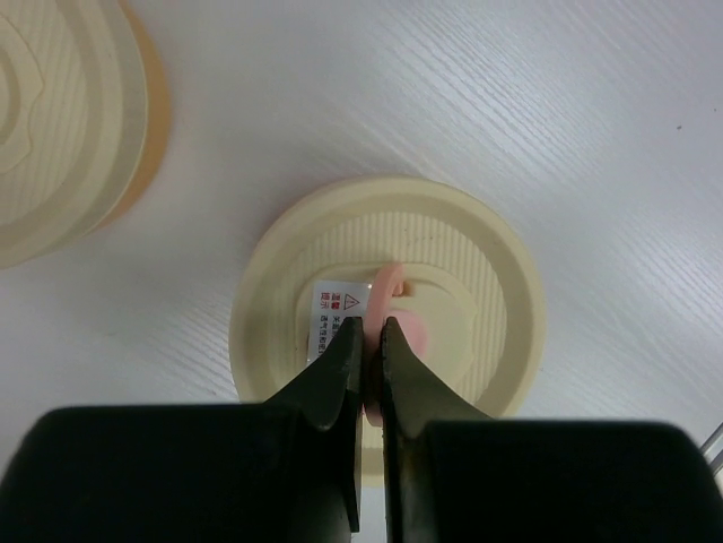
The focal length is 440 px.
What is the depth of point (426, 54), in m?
0.20
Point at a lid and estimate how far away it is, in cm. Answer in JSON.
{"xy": [468, 266], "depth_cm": 16.1}
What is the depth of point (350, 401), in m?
0.08
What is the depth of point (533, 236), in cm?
22.6
